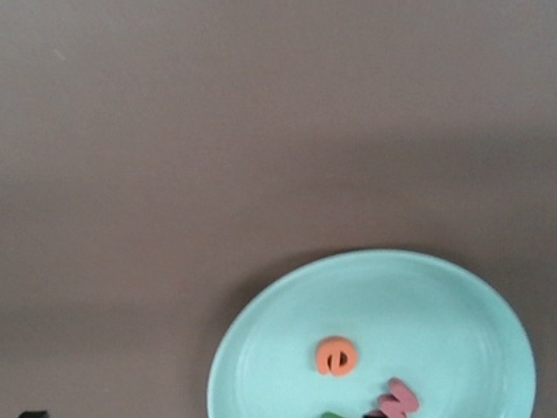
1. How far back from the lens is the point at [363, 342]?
33.2 centimeters
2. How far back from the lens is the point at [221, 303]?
32.6 centimeters
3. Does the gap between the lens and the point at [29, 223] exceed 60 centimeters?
no
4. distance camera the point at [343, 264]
31.2 centimeters
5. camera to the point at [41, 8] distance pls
27.8 centimeters
